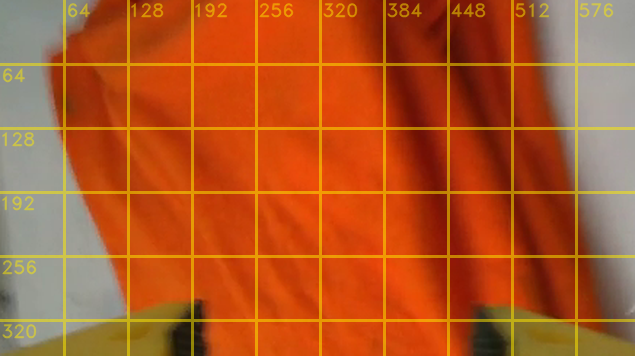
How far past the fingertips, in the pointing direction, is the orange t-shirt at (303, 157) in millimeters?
For the fingertips to be even with the orange t-shirt at (303, 157), the arm must advance 93 mm.
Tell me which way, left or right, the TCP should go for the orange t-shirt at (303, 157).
Relative to the gripper, the orange t-shirt at (303, 157) is on the left.
